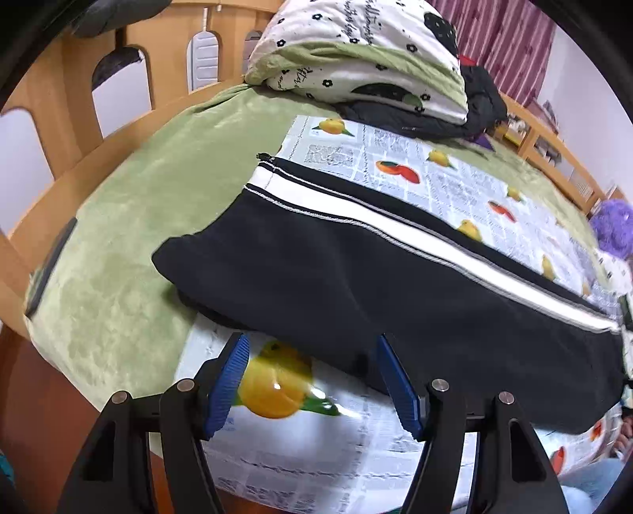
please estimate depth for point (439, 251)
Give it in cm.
25.6 cm
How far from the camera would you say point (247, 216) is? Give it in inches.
9.5 in
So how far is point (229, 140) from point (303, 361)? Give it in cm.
38.3 cm
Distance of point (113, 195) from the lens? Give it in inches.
9.7 in
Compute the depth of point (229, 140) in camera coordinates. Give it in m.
0.367 m
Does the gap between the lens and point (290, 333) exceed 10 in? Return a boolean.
False
